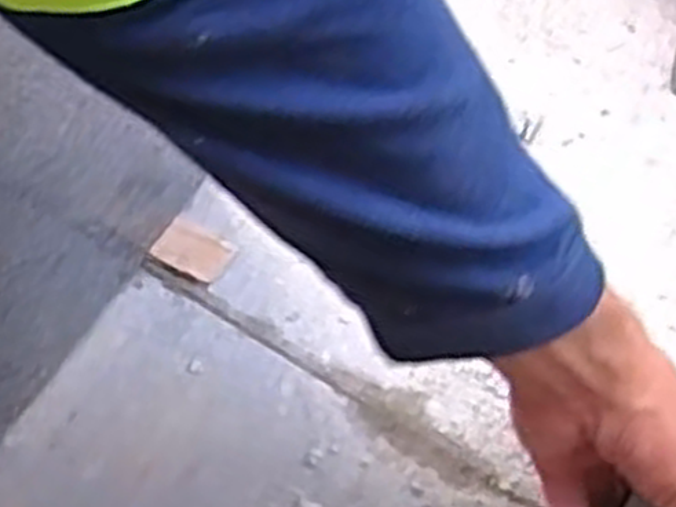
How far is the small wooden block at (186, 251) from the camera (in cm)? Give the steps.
Edge pixels: (160, 234), (224, 271)
Physical span ≈ 4.3 cm
Span in pixels = √((224 − 160)² + (271 − 234)²) = 74 px
Focal length ≈ 1090 px
Depth = focal length × physical span / span in pixels = 1090 × 4.3 / 74 = 63.3 cm
